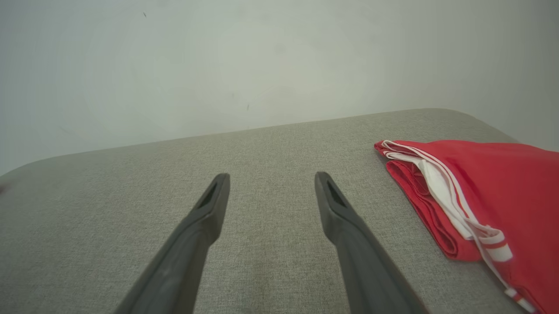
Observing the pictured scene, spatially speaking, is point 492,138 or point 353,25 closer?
point 492,138

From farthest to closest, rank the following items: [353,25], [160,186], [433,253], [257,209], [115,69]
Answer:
[115,69] → [353,25] → [160,186] → [257,209] → [433,253]

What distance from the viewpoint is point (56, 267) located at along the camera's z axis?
197mm

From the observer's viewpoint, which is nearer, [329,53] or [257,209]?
[257,209]

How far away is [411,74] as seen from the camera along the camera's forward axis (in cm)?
51.2

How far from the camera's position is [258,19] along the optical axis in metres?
0.466

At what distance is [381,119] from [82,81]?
2.377 ft

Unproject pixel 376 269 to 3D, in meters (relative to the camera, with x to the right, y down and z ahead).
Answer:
(0.028, 0.033, 0.061)

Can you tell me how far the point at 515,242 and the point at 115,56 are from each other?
74.0cm

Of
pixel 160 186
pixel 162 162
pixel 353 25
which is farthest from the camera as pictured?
pixel 353 25

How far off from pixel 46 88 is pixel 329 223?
824 millimetres

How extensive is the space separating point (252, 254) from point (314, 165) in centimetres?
13.5

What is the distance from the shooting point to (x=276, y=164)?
29.0cm

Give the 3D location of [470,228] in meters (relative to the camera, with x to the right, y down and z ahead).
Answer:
(0.147, 0.055, 0.159)

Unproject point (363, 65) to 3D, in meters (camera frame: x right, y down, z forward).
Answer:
(0.203, -0.217, 0.507)

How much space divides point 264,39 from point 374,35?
24.6cm

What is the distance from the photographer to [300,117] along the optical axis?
577 mm

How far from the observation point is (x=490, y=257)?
0.473 ft

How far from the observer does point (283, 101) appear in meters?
0.558

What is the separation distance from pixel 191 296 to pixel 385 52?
580 mm

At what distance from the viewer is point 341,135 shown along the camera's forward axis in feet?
1.134

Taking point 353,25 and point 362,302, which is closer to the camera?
point 362,302

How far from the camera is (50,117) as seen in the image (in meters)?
0.587
